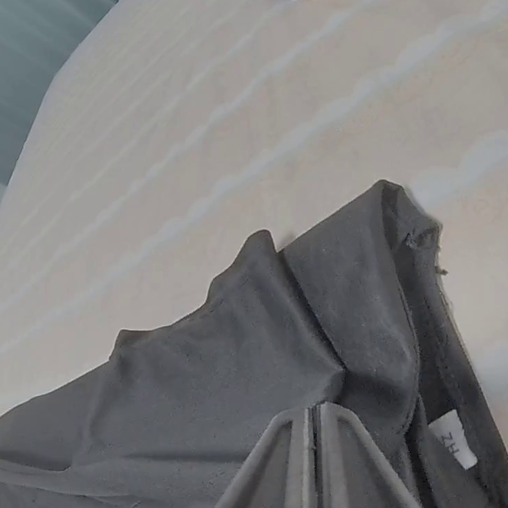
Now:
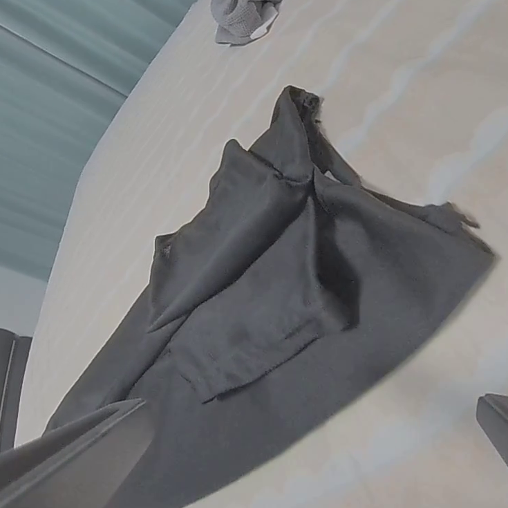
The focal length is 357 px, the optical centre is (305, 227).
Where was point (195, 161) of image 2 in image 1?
[188, 175]
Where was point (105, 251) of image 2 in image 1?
[56, 230]
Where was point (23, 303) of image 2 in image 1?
out of view
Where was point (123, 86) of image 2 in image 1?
out of view
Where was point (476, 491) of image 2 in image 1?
out of view
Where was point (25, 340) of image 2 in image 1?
out of view
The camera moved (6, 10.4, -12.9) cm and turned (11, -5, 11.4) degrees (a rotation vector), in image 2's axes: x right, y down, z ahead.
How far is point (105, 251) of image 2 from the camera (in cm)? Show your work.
In image 1: (56, 230)
Lens distortion: too large to triangulate
Estimated depth ≈ 55.0 cm
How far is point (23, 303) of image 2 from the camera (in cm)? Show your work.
In image 1: out of view, so can't triangulate
Estimated depth ≈ 206.4 cm
